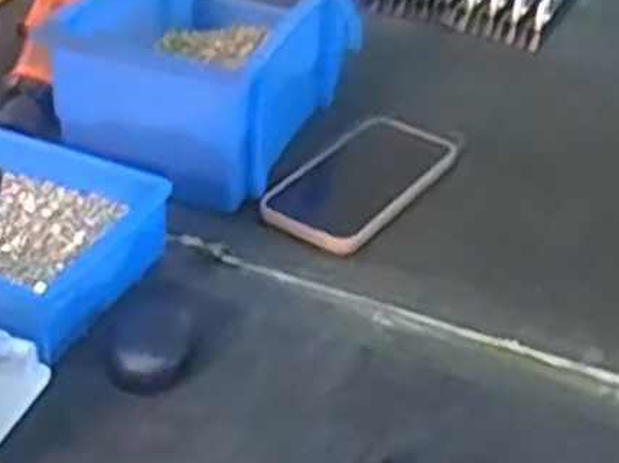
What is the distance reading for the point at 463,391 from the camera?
0.603m

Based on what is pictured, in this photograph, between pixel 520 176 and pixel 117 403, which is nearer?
pixel 117 403

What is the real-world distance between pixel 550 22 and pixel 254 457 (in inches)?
24.49

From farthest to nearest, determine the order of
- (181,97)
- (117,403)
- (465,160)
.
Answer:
(465,160), (181,97), (117,403)

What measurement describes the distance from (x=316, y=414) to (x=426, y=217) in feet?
0.703

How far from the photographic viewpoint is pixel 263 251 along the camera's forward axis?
715mm

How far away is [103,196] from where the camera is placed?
695 millimetres

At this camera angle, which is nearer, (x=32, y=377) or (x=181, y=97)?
(x=32, y=377)

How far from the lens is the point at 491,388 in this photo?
606 millimetres

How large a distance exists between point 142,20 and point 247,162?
6.83 inches

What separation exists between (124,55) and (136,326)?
0.656 ft

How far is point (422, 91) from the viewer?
886mm

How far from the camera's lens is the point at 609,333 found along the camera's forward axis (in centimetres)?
65.5

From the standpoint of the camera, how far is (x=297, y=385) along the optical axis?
600 millimetres

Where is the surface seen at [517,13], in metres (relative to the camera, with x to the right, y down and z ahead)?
(0.201, -0.211, 1.017)

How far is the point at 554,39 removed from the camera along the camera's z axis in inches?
39.52

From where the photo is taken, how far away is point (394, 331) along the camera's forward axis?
2.127ft

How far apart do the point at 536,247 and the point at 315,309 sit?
0.166 m

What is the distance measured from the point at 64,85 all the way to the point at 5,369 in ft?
0.745

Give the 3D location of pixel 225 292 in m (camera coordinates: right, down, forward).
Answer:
(-0.052, 0.038, 0.667)

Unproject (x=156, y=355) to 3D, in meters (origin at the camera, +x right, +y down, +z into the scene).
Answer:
(-0.085, 0.069, 0.603)

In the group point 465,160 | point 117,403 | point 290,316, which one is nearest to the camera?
point 117,403

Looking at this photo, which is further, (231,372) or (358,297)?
(358,297)
